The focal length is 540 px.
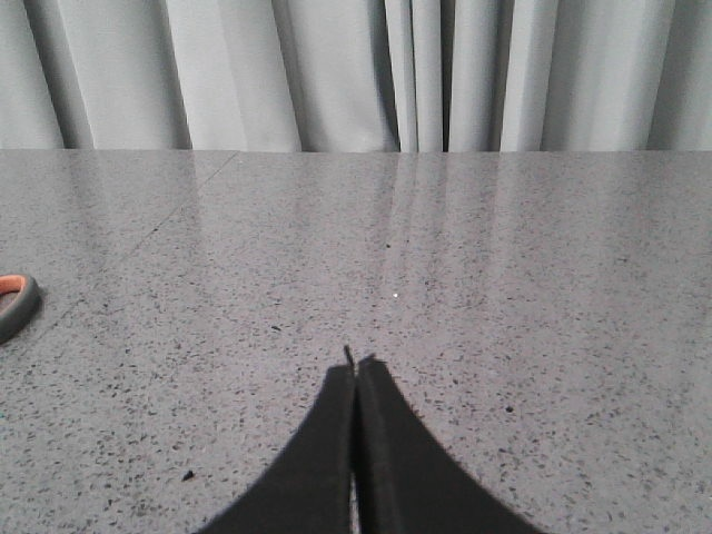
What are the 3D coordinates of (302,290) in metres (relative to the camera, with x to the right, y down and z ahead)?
(-0.035, 0.022, 0.331)

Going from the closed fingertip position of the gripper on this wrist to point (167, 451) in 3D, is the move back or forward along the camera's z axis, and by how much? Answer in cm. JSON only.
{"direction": "forward", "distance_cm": 10.0}

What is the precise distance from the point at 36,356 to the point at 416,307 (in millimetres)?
199

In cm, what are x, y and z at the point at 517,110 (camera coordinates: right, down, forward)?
(17.0, -15.6, 59.0)

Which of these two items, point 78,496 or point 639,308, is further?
point 639,308

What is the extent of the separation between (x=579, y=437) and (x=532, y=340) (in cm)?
6.6

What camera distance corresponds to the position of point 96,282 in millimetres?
347

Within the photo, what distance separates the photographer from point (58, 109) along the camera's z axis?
64.7cm

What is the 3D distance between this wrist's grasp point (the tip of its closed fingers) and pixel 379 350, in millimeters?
157

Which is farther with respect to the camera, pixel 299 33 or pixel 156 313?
pixel 299 33

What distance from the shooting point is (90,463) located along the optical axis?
0.697 feet

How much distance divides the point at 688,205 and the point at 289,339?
347mm

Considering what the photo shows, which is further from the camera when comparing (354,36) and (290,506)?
(354,36)

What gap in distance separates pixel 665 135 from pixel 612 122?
2.53 inches

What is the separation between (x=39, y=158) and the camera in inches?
23.94

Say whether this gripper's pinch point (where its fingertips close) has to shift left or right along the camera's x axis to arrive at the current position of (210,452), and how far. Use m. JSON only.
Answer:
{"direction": "left", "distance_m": 0.060}

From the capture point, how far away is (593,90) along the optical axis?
0.598 m

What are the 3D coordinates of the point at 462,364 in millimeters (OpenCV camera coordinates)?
(49, 52, 262)

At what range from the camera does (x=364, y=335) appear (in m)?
0.286

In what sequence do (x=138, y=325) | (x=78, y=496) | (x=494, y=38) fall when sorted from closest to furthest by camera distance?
(x=78, y=496) → (x=138, y=325) → (x=494, y=38)

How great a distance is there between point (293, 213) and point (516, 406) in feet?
0.871

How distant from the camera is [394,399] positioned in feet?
0.311

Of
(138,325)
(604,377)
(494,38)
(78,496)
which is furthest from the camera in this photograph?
(494,38)

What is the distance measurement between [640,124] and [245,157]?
425 mm

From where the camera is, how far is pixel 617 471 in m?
0.203

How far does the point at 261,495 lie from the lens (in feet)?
0.225

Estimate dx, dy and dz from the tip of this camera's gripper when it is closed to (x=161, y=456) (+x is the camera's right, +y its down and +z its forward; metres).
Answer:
(-0.078, 0.047, 0.097)
